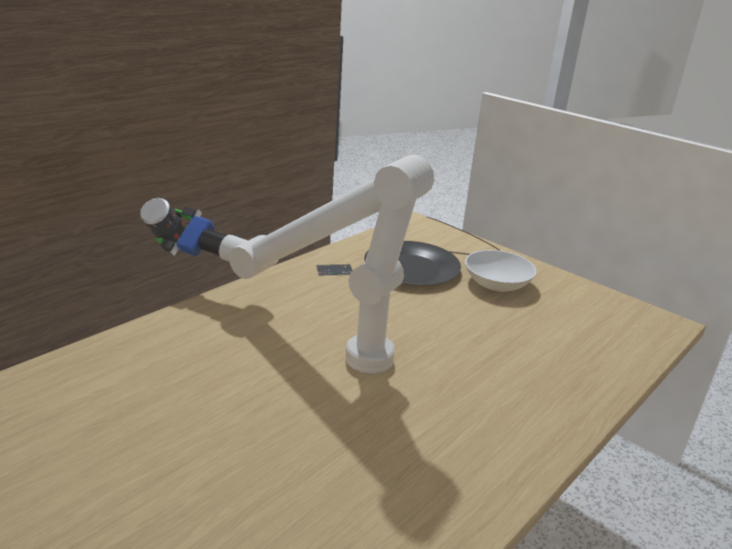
Is the bowl at <500, 270> out past 0.73 m from the camera? Reply YES or NO.
=> YES
What's the depth to the card at <334, 269>? Round it.
=> 1.6 m
Could you estimate how far the can at <162, 220> is from the camera? Round it.
=> 1.4 m
How far does the point at <214, 259> lie from the point of view of this shot? Round it.
=> 1.9 m
Do you think the point at <384, 341> or the point at <492, 272> is closer to the camera?
=> the point at <384, 341>
Is the point at <508, 273> farther from the camera than the point at <373, 317>, or is it the other way around?
=> the point at <508, 273>
